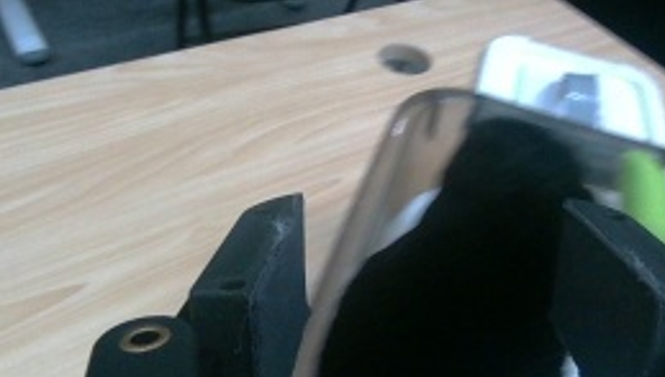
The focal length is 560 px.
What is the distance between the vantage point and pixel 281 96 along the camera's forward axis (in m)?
0.463

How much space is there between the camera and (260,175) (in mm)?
398

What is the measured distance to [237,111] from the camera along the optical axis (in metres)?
0.444

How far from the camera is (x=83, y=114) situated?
42.6 cm

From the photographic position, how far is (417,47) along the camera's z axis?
1.754ft

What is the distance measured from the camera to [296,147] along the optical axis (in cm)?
42.3

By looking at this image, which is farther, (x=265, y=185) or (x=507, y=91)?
(x=507, y=91)

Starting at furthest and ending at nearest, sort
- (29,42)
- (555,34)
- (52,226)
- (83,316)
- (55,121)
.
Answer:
1. (29,42)
2. (555,34)
3. (55,121)
4. (52,226)
5. (83,316)

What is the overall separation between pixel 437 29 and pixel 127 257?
37.5 cm

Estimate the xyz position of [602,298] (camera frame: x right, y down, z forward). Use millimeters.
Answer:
(43, 17, 84)

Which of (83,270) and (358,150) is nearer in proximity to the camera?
(83,270)

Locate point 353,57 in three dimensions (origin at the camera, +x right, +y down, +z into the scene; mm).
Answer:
(20, -117, 512)

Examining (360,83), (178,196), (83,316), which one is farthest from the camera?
(360,83)

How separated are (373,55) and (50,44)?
4.215 feet

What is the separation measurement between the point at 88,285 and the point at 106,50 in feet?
4.426

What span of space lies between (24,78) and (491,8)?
1228mm

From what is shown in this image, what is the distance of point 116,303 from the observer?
1.045 ft

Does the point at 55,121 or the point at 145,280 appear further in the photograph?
the point at 55,121

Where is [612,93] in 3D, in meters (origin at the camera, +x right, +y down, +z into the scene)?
(0.265, -0.090, 0.512)

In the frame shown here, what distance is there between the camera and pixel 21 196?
367mm

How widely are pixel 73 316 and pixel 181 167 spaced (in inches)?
4.92

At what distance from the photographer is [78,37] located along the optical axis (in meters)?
1.559

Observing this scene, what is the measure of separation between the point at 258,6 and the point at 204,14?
0.677 meters
